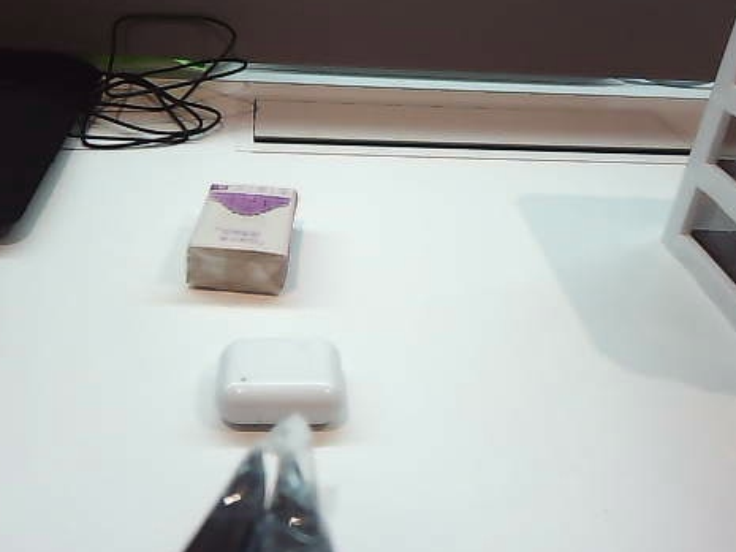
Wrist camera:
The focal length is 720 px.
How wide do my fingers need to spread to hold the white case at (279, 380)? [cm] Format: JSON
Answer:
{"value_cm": 3.5}
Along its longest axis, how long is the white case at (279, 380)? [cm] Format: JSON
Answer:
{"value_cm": 5.5}
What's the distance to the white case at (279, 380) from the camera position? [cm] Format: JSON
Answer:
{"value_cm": 31.4}
